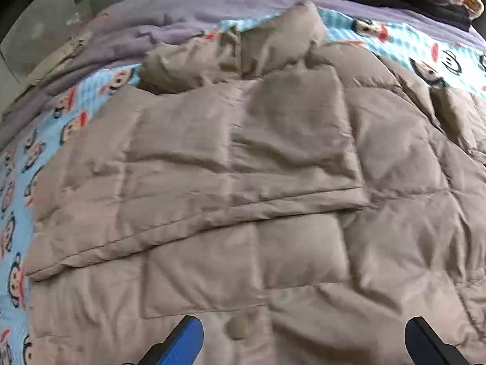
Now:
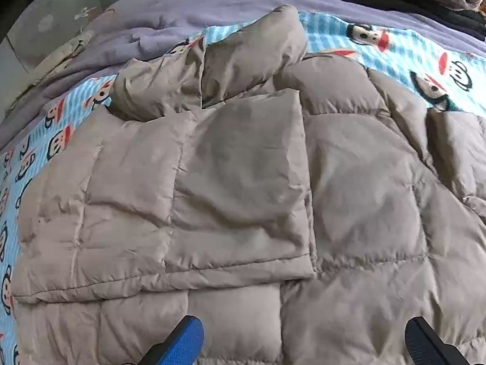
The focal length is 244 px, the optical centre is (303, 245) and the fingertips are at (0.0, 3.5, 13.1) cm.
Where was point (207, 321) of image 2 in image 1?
[277, 249]
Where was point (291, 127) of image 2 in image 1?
[335, 92]
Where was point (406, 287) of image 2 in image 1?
[441, 210]
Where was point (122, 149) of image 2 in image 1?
[170, 111]
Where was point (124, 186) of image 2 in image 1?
[179, 140]
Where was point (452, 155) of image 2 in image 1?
[456, 119]
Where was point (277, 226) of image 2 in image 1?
[334, 163]
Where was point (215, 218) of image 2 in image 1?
[276, 161]
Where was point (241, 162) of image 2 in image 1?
[298, 117]
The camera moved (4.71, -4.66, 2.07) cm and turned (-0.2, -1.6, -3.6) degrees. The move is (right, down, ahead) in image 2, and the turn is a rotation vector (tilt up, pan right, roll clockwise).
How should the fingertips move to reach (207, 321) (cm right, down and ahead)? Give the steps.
Match in image 1: (277, 249)
Lens distortion: too large to triangulate
Depth ≈ 13.8 cm
Right of the camera ≈ -6.0 cm
Down from the camera ≈ 4.7 cm
Offset = (right, down, depth) − fingertips = (-6.0, 4.7, 13.8) − (0.0, 3.5, 13.1) = (-6.0, 1.2, 0.7) cm
Between the fingers? no
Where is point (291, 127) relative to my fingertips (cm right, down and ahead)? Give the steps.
Match in image 1: (335, 92)
Lens distortion: too large to triangulate
Depth ≈ 15.0 cm
Right of the camera ≈ -0.8 cm
Down from the camera ≈ -7.9 cm
Offset = (right, down, depth) − fingertips = (-0.8, -7.9, 15.0) − (0.0, 3.5, 13.1) = (-0.8, -11.4, 1.9) cm
Between the fingers? no
